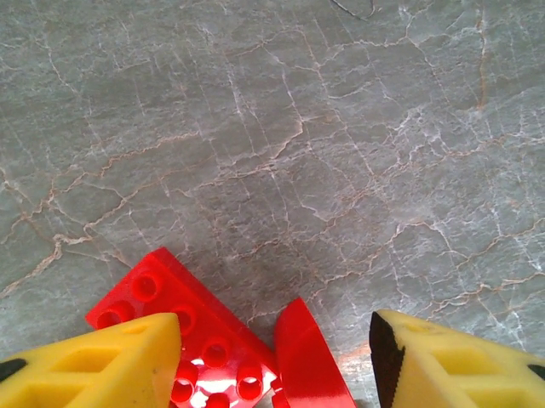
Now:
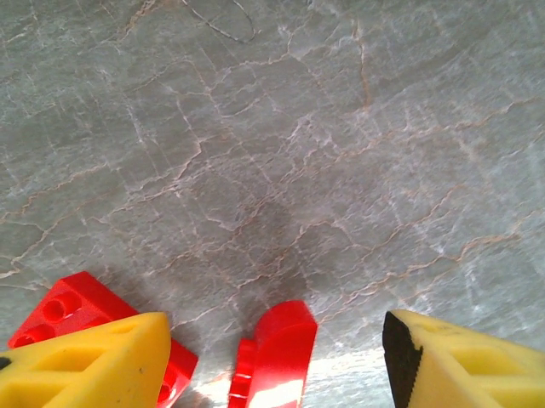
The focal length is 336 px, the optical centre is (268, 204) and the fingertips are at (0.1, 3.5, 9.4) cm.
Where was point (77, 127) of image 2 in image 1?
[170, 87]
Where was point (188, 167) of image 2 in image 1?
[287, 146]
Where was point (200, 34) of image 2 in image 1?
[315, 3]
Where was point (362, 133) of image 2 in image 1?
[473, 133]
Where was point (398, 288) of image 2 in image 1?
[490, 302]
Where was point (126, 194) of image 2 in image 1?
[217, 168]
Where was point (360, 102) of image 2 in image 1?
[475, 100]
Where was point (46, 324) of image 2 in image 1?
[127, 301]
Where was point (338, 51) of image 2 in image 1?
[459, 42]
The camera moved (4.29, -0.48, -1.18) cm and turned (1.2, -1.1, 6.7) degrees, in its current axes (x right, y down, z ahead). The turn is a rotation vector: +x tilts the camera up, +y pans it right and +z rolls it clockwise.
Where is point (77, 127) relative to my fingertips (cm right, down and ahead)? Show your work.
In image 1: (170, 87)
Lens distortion: small
With the camera's turn undone = (170, 87) rotated by (-1.2, 1.1, -6.7) degrees = (165, 107)
Parallax in x = 165 - 77 = 88 px
Pixels from centre = 165 - 268 = -103 px
Depth = (focal length * move right - pixels from centre * move ahead) / parallax = (336 * 4.29 - (-103) * (-1.18)) / 88 = (1441.44 - 121.54) / 88 = 1319.9 / 88 = 15.0 cm
Right of the camera = (x - centre x) * depth / focal length = (77 - 268) * 15.0 / 336 = -8.5 cm
Down from the camera = (y - centre y) * depth / focal length = (127 - 204) * 15.0 / 336 = -3.4 cm
Offset = (right, down, depth) - fingertips = (-8.5, -3.4, 15.0) - (0.1, 3.5, 9.4) = (-8.6, -6.9, 5.6) cm
Between the fingers? no
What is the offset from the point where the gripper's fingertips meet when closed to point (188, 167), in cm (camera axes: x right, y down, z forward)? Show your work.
In image 1: (287, 146)
Lens distortion: small
With the camera's turn undone = (287, 146) rotated by (-1.2, 1.1, -6.7) degrees = (287, 151)
Parallax in x = 287 - 188 = 99 px
Pixels from centre = 287 - 268 = 19 px
Depth = (focal length * move right - pixels from centre * move ahead) / parallax = (336 * 4.29 - 19 * (-1.18)) / 99 = (1441.44 - (-22.42)) / 99 = 1463.86 / 99 = 14.8 cm
Right of the camera = (x - centre x) * depth / focal length = (188 - 268) * 14.8 / 336 = -3.5 cm
Down from the camera = (y - centre y) * depth / focal length = (167 - 204) * 14.8 / 336 = -1.6 cm
Offset = (right, down, depth) - fingertips = (-3.5, -1.6, 14.8) - (0.1, 3.5, 9.4) = (-3.6, -5.1, 5.4) cm
Between the fingers? no
